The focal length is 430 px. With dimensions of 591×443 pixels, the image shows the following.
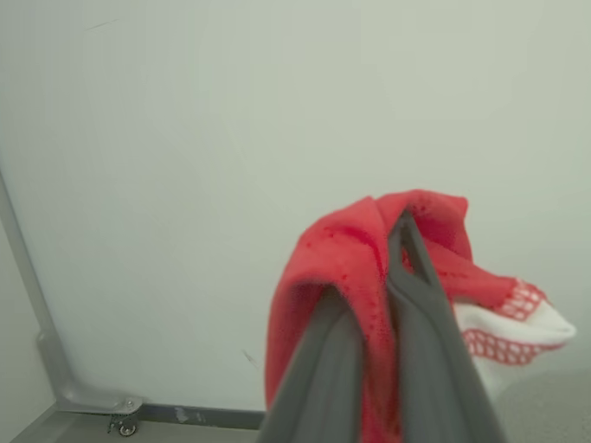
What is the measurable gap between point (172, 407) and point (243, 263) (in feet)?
1.445

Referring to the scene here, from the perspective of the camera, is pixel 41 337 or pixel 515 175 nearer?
pixel 515 175

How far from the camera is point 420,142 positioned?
0.667 meters

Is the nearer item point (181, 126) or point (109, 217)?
point (181, 126)

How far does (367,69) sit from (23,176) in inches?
29.83

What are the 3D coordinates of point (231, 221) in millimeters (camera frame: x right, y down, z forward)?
(-118, -1, 842)

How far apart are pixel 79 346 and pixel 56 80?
603mm

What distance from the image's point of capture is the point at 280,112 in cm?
73.5

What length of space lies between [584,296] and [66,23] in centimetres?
102.3

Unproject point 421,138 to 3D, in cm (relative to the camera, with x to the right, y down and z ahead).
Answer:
(20.1, -13.3, 66.4)

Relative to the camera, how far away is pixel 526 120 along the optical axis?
59.8 cm

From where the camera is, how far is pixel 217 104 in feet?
2.534

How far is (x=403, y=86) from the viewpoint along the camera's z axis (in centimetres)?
64.8

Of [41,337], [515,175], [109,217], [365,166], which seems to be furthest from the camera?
[41,337]

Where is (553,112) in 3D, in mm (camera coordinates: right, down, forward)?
(377, -159, 581)

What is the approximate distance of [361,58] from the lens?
657 mm

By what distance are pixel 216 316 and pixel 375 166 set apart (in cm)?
46.7

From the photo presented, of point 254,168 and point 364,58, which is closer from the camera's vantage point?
point 364,58

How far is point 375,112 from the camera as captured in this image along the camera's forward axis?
67.8 centimetres

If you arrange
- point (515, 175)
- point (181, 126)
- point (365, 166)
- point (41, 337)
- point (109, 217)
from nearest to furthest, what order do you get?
1. point (515, 175)
2. point (365, 166)
3. point (181, 126)
4. point (109, 217)
5. point (41, 337)

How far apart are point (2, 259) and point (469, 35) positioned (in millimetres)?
1011

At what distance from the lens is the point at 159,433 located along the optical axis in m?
1.046

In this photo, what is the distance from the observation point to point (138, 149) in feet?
2.819
